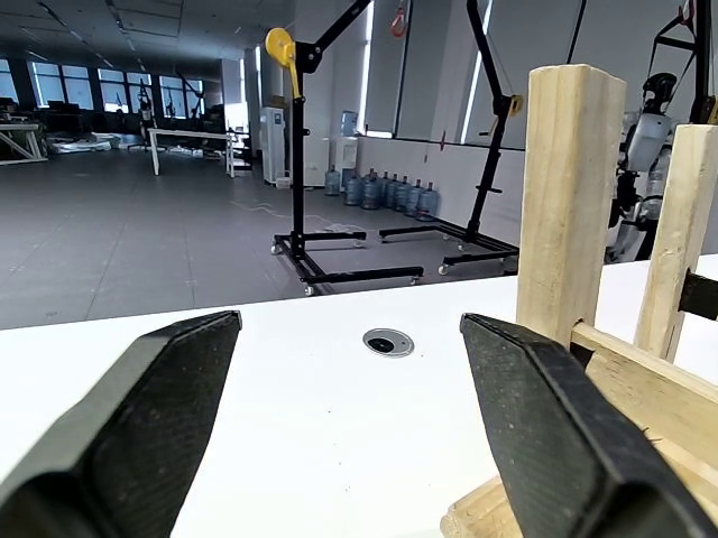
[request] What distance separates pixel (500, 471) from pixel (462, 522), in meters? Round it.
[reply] approx. 0.13 metres
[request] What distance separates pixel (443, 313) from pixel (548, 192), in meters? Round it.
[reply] approx. 0.34 metres
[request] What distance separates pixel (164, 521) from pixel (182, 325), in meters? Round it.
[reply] approx. 0.04 metres
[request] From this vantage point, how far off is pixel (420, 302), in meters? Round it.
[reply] approx. 0.48 metres
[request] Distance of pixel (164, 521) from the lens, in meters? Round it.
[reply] approx. 0.06 metres
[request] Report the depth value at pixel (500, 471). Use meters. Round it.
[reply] approx. 0.08 metres
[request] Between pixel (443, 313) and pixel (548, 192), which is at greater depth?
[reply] pixel (443, 313)
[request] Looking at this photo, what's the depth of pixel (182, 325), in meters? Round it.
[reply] approx. 0.08 metres
